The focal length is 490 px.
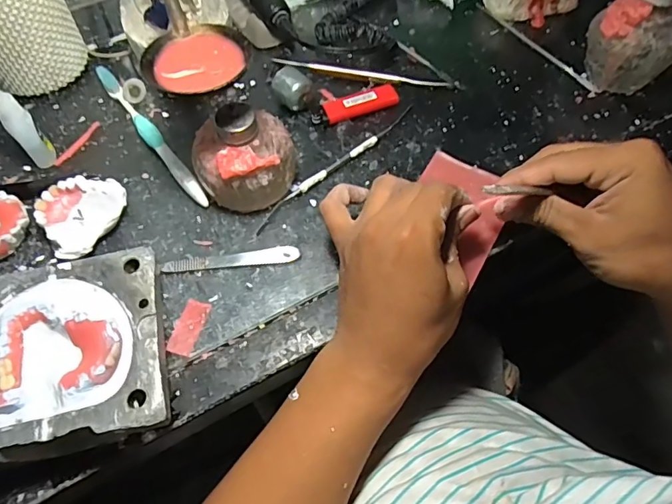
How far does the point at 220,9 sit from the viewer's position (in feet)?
1.344

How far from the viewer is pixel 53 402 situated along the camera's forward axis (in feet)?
0.915

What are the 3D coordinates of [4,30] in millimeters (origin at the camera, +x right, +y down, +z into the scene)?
(-262, -175, 386)

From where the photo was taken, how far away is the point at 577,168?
30.2 cm

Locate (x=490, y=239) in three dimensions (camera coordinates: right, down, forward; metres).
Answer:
(0.117, -0.010, 0.373)

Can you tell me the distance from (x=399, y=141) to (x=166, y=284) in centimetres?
22.4

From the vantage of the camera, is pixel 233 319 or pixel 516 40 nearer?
pixel 233 319

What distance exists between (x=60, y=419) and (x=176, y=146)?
23.6 centimetres

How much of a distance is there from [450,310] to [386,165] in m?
0.157

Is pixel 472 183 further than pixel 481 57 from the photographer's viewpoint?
No

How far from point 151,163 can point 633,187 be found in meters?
0.353

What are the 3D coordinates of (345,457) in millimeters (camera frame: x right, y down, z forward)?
(6, 117, 280)

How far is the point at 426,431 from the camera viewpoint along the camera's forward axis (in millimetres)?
320

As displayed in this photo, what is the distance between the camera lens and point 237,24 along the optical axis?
49.0 cm

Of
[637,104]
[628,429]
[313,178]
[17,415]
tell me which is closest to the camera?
[17,415]

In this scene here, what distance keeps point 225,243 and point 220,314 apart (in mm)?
59

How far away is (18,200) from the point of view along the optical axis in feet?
1.214

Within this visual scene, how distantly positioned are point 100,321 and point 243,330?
9.1 centimetres

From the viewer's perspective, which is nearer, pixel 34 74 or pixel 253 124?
pixel 253 124

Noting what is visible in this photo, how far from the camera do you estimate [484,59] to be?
472 mm

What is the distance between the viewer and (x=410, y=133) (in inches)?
16.83

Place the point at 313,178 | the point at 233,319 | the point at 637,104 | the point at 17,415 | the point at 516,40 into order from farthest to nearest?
the point at 516,40 → the point at 637,104 → the point at 313,178 → the point at 233,319 → the point at 17,415
